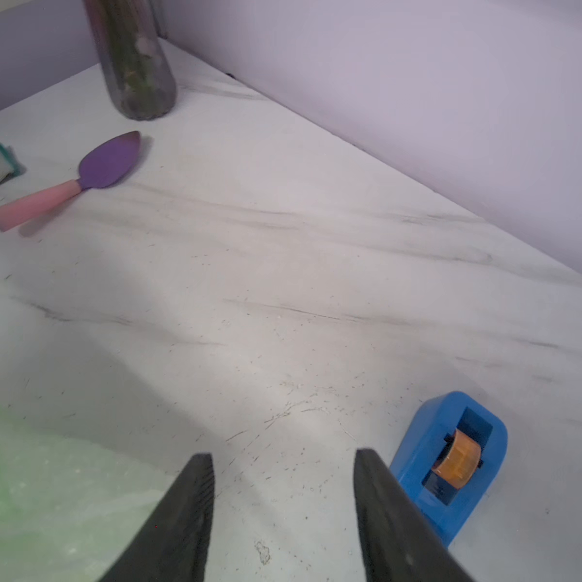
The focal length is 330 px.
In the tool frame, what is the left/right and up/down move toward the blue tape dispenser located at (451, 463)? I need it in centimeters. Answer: 12.4 right; 12.9 down
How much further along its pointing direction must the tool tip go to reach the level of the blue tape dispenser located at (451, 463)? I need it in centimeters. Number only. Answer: 9.8
